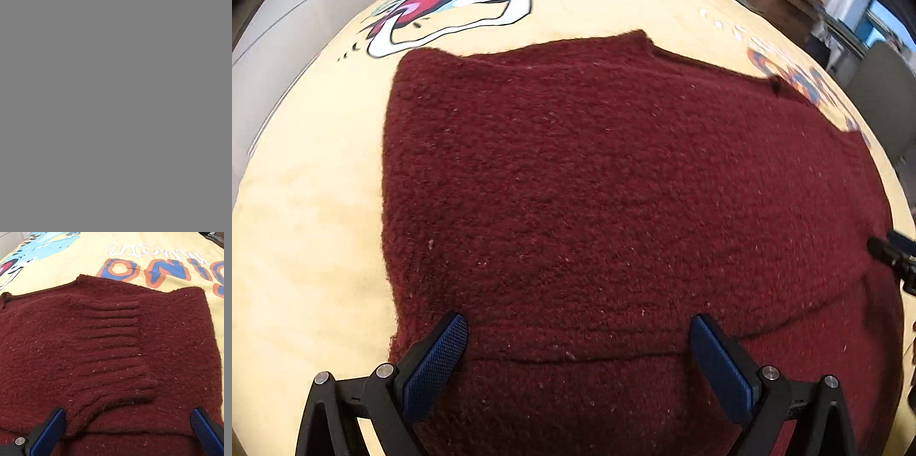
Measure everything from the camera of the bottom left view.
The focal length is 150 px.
distant one of the maroon sweater at (90, 355), the point at (126, 438): the maroon sweater at (90, 355)
depth reading for the point at (167, 336): 14 cm
camera-to-point at (120, 442) distance: 10 cm
the point at (188, 415) depth estimate: 10 cm
the point at (110, 446) range from camera: 10 cm
the point at (202, 396) camera depth: 10 cm
the point at (126, 438) to the maroon sweater at (90, 355) dist: 8 cm
